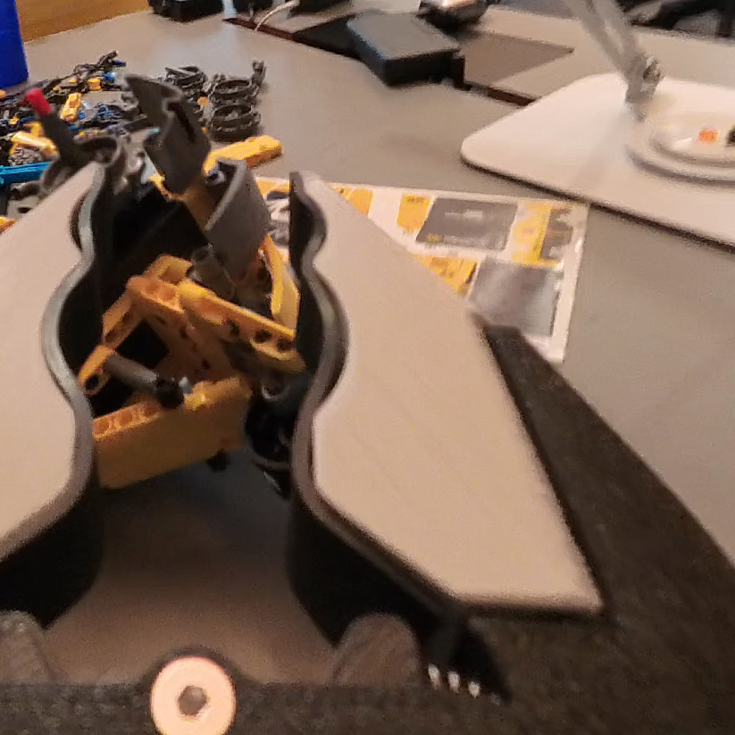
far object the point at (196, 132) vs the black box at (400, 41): black box at (400, 41)
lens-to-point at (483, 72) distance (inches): 22
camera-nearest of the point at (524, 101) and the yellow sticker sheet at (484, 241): yellow sticker sheet at (484, 241)
